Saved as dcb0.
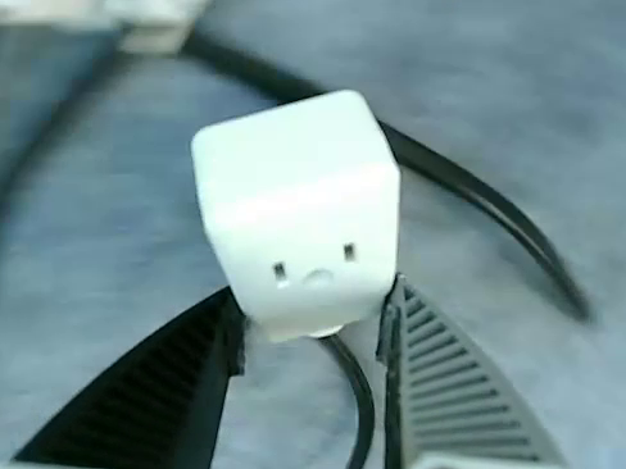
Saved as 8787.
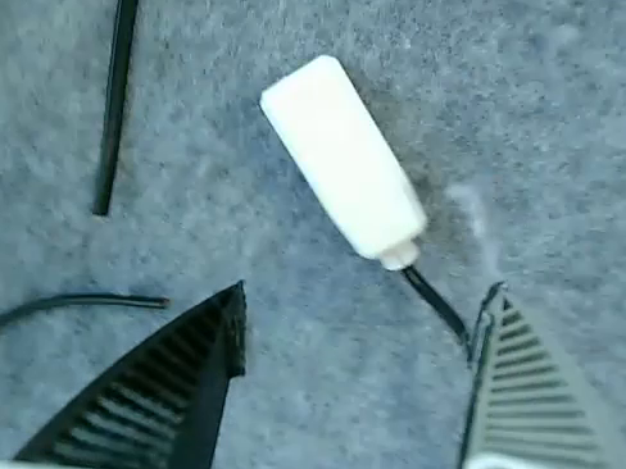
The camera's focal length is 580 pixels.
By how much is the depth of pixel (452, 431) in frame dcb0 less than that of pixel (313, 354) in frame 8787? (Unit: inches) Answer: 4.1
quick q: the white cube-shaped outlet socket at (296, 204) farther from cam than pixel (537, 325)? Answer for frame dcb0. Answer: nope
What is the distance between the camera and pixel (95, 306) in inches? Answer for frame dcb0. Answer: 5.7
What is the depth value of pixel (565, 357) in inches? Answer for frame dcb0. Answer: 7.4
